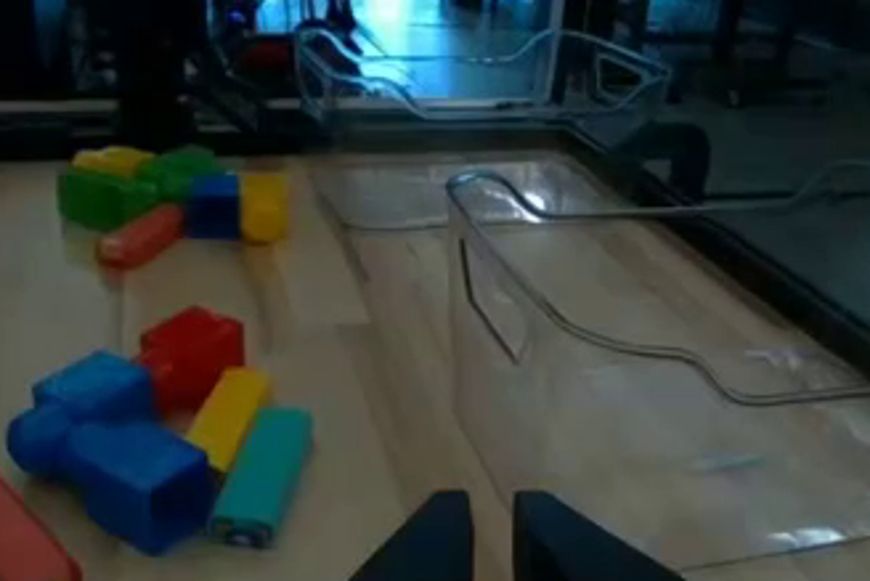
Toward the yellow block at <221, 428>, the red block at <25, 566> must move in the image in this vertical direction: up.
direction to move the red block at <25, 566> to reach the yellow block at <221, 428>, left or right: right
